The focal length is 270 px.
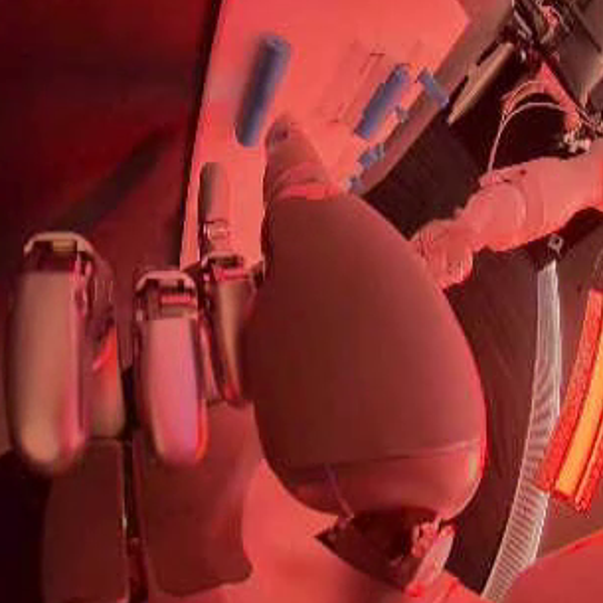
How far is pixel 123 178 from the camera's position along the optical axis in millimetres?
106

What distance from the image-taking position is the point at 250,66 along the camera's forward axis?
0.10 m

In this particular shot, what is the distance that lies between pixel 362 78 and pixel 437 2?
4.64 inches

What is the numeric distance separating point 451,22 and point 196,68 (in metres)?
0.31

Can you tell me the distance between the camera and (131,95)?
76 millimetres

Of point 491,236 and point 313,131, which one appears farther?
point 491,236

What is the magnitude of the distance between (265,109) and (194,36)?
4.6 cm

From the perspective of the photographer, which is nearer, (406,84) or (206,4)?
(206,4)

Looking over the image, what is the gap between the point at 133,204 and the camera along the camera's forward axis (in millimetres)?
125

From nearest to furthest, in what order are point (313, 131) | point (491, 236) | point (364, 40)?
point (364, 40), point (313, 131), point (491, 236)

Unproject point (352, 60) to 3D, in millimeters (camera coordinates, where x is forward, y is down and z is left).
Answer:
(149, -129, -39)

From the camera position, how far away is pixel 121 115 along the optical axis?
80 millimetres

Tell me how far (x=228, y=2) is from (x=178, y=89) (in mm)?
38

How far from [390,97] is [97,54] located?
0.656ft

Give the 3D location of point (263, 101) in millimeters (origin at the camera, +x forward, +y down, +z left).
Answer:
(110, -76, 17)

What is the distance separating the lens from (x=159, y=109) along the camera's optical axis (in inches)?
3.61

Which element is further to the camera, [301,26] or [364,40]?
[364,40]

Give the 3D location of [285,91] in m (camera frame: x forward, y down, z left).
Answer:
(0.137, -0.099, 0.007)

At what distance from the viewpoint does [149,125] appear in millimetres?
94

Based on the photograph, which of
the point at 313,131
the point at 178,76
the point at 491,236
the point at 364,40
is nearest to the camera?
the point at 178,76

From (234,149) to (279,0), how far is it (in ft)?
0.26

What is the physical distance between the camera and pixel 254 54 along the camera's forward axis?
3.91 inches

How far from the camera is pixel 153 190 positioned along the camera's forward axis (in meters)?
0.13
